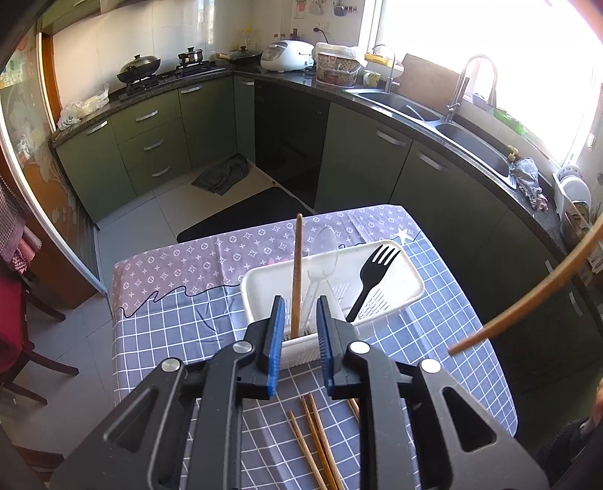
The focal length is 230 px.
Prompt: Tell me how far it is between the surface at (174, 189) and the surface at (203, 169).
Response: About 28.8 cm

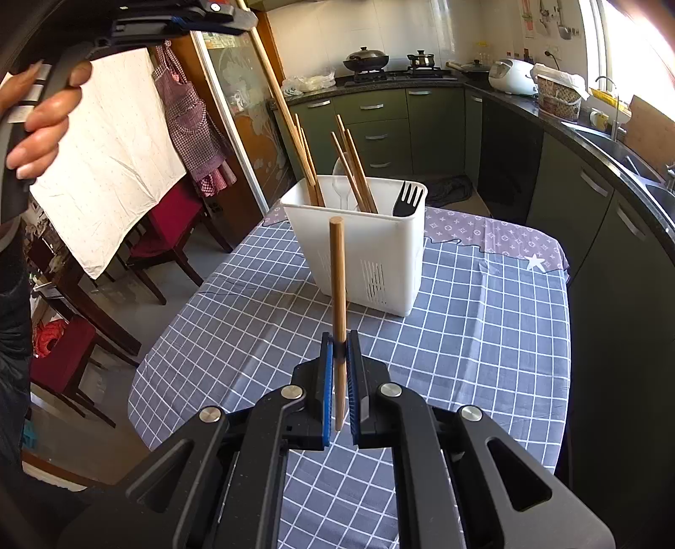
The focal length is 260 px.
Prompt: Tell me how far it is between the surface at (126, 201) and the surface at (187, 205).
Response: About 52.7 cm

